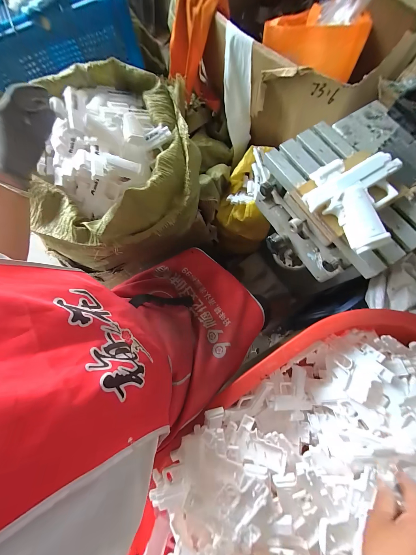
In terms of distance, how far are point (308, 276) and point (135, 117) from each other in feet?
2.78

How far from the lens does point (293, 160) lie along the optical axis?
12.49 inches

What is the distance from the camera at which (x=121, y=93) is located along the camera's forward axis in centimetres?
49.6

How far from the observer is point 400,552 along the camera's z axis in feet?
0.65

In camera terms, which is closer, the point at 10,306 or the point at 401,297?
the point at 10,306

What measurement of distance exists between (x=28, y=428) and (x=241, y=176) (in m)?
0.82

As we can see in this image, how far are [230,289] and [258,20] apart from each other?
3.398ft

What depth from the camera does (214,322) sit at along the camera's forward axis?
1.751 ft

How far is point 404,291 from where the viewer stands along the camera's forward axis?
527mm

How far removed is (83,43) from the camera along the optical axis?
64.7cm

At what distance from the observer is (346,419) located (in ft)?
1.67

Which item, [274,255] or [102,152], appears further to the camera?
[274,255]

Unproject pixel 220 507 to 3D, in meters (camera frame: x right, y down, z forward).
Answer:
(0.023, 0.418, 0.369)

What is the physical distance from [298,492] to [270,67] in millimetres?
951

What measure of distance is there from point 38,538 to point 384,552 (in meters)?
0.31

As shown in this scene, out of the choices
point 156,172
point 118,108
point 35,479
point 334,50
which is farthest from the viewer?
point 334,50

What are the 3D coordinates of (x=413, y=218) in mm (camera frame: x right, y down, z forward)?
(285, -82, 282)

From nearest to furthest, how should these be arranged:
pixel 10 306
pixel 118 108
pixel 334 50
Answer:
1. pixel 10 306
2. pixel 118 108
3. pixel 334 50

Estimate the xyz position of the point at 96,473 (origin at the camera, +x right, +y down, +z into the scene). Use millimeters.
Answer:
(-88, 155, 160)

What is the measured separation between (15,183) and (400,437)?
0.88 meters

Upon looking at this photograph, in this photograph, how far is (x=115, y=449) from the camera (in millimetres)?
178

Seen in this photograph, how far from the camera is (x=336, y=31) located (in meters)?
0.50
